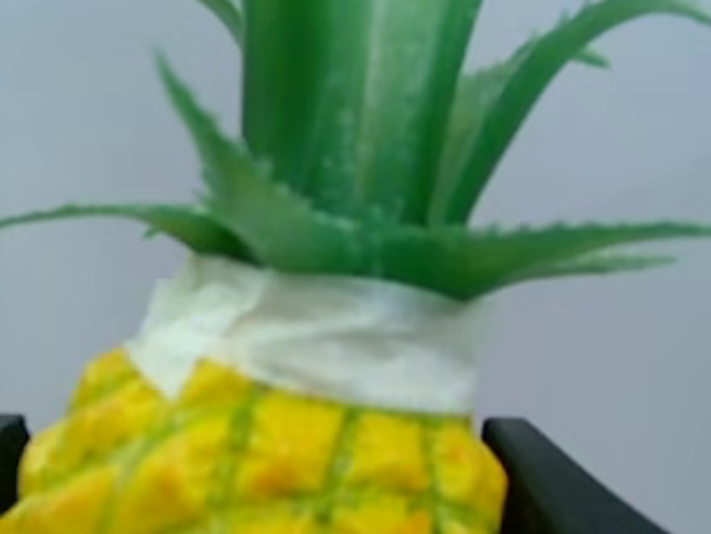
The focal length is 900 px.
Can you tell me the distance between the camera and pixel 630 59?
0.303m

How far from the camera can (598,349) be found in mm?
360

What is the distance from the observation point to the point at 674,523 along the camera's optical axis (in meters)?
0.390

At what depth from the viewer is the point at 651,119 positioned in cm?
31.1

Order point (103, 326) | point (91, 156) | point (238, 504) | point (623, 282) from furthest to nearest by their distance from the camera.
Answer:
point (103, 326)
point (91, 156)
point (623, 282)
point (238, 504)

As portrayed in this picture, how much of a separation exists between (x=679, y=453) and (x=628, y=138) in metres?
0.140

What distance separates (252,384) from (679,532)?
35.1 centimetres

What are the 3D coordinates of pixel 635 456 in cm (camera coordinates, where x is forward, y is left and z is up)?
(38.0, -11.7, -7.9)

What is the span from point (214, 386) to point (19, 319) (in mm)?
377

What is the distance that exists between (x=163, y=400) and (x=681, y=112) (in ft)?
0.859

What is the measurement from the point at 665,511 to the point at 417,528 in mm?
338

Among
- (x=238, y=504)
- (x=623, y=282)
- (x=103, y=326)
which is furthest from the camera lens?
(x=103, y=326)

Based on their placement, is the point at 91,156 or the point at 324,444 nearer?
the point at 324,444

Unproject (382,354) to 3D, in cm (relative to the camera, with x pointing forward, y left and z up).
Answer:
(9.2, -0.3, -0.9)

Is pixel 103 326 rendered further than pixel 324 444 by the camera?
Yes

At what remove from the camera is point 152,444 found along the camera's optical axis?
0.087 meters

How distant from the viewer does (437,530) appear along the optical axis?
0.087 m

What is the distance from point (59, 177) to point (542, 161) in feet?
0.678

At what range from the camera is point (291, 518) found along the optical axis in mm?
83

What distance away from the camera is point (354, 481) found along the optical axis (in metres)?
0.086

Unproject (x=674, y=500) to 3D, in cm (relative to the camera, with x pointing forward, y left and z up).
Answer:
(38.5, -13.5, -9.8)

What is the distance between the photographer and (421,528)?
86mm
